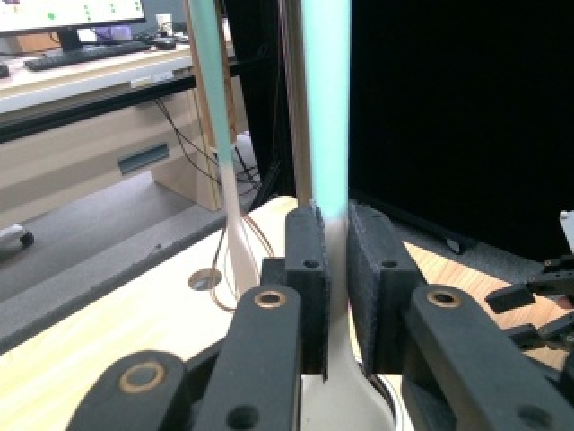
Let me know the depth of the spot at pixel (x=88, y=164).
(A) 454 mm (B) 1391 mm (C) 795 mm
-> (B)
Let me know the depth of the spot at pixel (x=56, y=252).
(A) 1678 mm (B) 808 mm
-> (A)
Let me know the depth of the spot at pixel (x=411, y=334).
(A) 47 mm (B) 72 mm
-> (B)
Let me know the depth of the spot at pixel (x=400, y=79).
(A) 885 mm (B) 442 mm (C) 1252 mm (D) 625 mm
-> (C)
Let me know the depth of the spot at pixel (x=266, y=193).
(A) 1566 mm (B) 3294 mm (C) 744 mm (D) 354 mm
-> (A)
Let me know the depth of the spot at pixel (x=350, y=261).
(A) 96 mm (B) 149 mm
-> (A)
